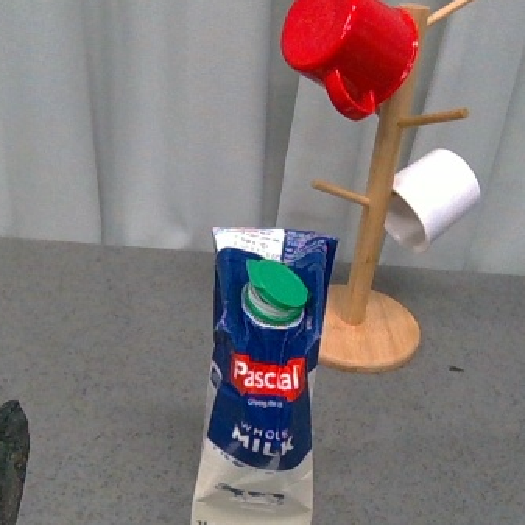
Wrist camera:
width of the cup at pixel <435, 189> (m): 0.061
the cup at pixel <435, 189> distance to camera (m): 0.518
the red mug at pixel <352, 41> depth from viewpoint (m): 0.397
